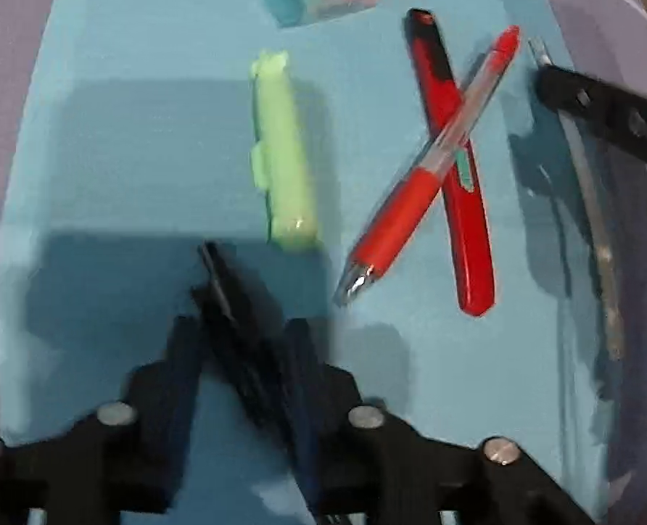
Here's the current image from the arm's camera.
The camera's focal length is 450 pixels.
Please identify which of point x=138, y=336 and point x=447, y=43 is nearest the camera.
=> point x=138, y=336
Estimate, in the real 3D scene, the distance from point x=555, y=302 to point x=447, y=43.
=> 115 mm
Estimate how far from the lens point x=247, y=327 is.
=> 121 mm
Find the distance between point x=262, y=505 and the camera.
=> 119 mm
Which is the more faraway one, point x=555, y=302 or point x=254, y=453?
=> point x=555, y=302
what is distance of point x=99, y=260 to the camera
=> 117 mm
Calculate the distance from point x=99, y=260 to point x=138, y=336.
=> 25 mm
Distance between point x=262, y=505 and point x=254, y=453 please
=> 18 mm
